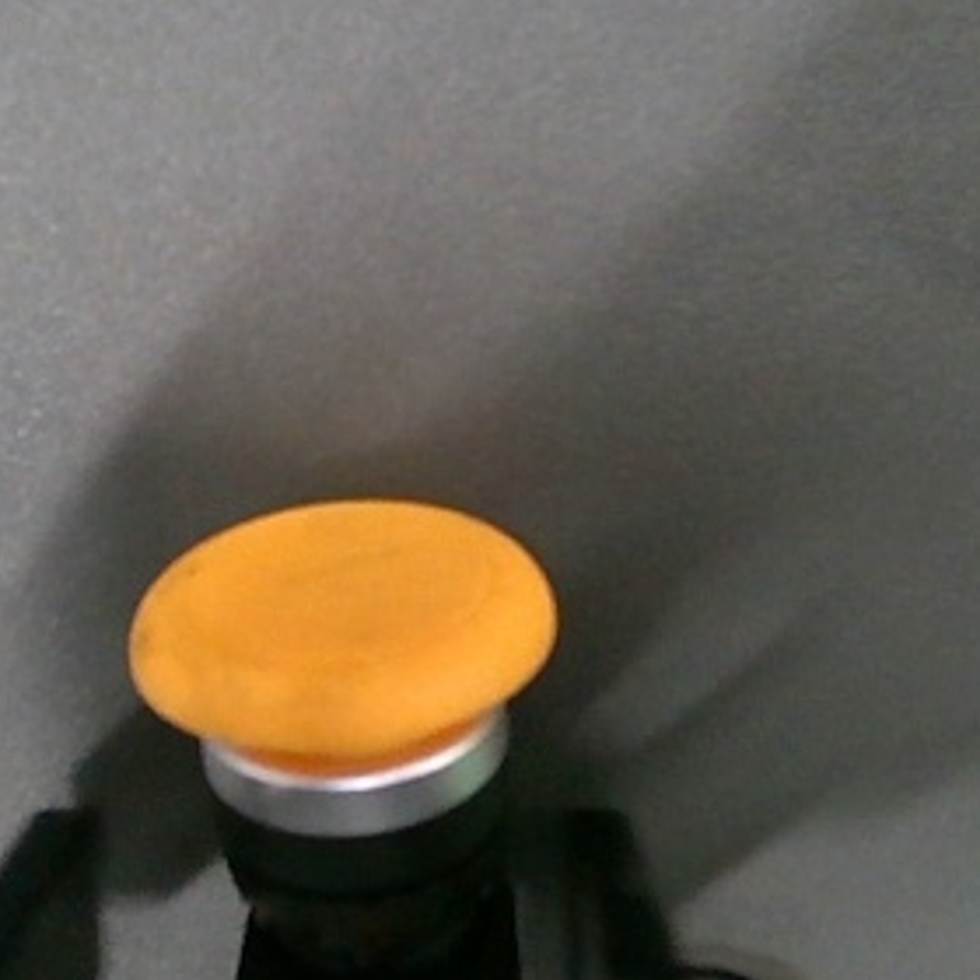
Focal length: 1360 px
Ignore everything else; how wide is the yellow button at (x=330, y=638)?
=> 3.9 cm.
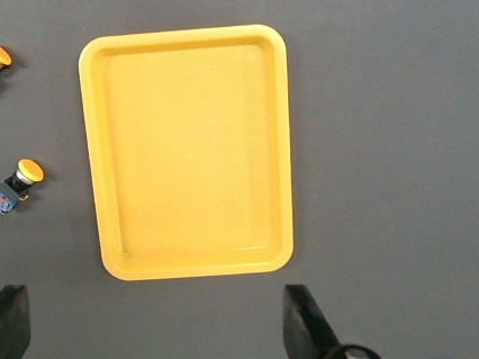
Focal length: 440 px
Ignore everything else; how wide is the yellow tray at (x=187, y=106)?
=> 26.7 cm.
